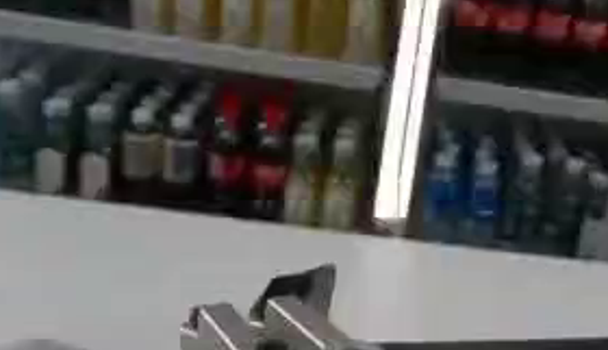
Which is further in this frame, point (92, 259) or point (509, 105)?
point (509, 105)

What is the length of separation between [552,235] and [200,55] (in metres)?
0.719

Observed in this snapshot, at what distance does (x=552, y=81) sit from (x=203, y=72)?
703mm

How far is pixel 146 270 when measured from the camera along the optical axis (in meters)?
0.487

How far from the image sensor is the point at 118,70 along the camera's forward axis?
1562 mm

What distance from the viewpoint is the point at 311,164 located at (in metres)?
1.329

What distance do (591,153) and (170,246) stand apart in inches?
41.80

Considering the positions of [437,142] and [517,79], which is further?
[437,142]

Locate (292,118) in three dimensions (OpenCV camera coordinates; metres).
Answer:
(-0.017, -0.106, 1.373)

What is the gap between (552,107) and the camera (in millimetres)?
1204

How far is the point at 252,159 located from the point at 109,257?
851mm

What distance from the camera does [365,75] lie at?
1243 mm

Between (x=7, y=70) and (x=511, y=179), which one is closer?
(x=511, y=179)

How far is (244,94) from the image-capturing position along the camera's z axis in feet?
4.592

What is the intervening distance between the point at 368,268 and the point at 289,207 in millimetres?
855

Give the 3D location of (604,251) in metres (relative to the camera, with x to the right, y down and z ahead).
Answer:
(0.497, 0.130, 1.133)

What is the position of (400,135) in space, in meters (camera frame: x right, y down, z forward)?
(0.163, -0.065, 1.202)

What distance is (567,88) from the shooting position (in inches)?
48.12

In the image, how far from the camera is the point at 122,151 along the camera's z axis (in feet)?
4.532

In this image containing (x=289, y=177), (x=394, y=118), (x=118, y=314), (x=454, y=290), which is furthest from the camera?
(x=289, y=177)

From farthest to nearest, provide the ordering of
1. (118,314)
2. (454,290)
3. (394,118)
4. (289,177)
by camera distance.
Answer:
(289,177) → (394,118) → (454,290) → (118,314)

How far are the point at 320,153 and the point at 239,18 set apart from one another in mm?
278

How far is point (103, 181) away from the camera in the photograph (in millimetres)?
1390
